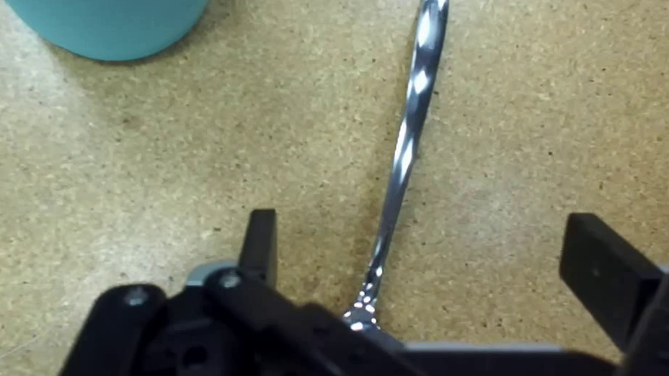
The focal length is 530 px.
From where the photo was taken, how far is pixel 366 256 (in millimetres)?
232

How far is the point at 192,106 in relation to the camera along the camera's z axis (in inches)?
9.12

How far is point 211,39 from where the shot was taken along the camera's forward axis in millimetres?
238

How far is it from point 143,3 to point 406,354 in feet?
0.531

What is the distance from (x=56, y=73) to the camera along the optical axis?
0.225 meters

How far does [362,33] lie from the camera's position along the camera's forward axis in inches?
9.78

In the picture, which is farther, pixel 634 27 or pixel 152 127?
pixel 634 27

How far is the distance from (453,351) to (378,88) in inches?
6.53

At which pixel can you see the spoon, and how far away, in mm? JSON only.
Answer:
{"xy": [414, 119], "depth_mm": 239}

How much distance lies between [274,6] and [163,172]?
93 millimetres

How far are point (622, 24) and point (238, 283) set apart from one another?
9.95 inches

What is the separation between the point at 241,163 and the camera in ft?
0.757

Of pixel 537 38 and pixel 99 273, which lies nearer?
pixel 99 273

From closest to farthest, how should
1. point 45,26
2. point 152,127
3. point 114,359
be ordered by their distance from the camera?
point 114,359
point 45,26
point 152,127

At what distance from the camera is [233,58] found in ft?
0.780

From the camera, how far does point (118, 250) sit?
0.713ft

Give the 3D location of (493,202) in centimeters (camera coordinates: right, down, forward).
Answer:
(7.3, 0.6, 24.5)

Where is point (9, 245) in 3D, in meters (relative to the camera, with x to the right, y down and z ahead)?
(-0.131, 0.023, 0.211)
